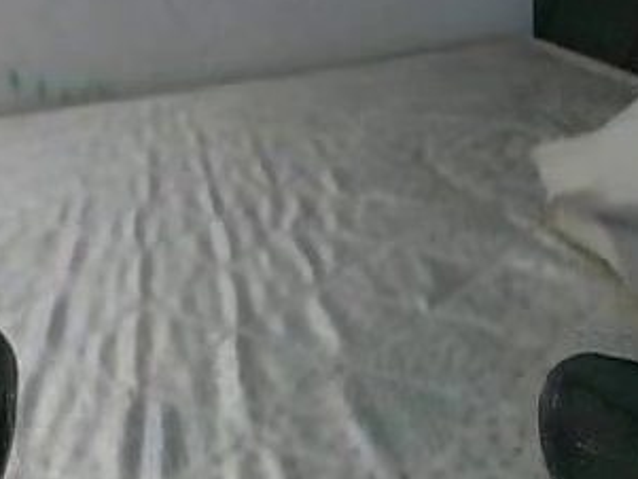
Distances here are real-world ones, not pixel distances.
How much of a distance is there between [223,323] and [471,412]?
21.4 centimetres

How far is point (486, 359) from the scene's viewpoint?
22.74 inches

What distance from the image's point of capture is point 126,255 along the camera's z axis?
79.2 cm

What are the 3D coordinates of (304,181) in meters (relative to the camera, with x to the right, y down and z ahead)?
(-0.019, -0.061, 0.939)

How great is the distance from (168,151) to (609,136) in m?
0.58

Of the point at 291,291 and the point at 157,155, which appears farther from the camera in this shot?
the point at 157,155

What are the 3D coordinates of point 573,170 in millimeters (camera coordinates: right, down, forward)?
(192, -51, 690)

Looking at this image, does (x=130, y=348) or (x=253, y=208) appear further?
(x=253, y=208)

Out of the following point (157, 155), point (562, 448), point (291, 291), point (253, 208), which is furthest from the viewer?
point (157, 155)

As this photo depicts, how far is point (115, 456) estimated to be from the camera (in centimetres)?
49.8

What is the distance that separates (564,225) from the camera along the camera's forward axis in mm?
708

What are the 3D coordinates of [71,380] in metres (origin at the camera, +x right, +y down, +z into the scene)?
(-0.175, 0.099, 0.584)

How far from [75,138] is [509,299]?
0.75 meters

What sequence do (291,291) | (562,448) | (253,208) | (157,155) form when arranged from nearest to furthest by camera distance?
(562,448) → (291,291) → (253,208) → (157,155)

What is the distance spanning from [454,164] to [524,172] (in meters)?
0.07

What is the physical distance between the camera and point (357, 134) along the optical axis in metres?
1.08

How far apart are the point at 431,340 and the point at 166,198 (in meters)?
0.42

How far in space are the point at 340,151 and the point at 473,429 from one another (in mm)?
563

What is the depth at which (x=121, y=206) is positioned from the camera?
0.91 m

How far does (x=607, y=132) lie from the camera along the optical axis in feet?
2.26

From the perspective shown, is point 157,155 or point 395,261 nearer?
point 395,261

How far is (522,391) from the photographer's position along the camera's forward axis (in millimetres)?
539

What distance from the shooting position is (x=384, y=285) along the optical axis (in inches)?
27.18
